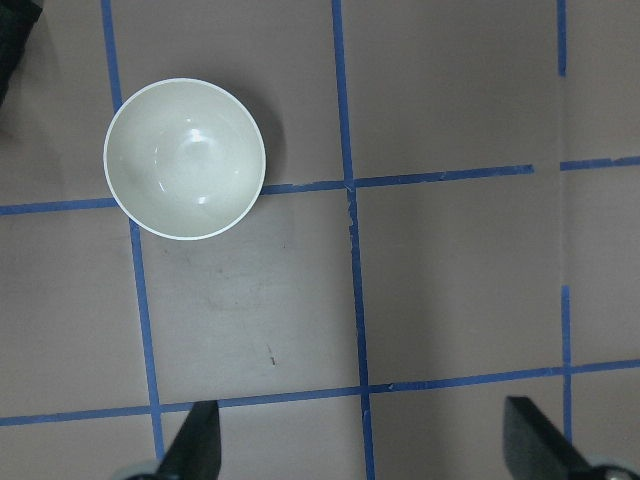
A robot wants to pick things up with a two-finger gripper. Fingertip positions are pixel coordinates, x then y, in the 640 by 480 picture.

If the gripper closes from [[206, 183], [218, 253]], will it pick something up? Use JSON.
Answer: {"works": true}

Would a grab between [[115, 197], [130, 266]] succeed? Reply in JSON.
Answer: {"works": false, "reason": "finger_hits_object"}

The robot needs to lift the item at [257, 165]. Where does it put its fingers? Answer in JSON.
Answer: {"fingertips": [[195, 153], [213, 77]]}

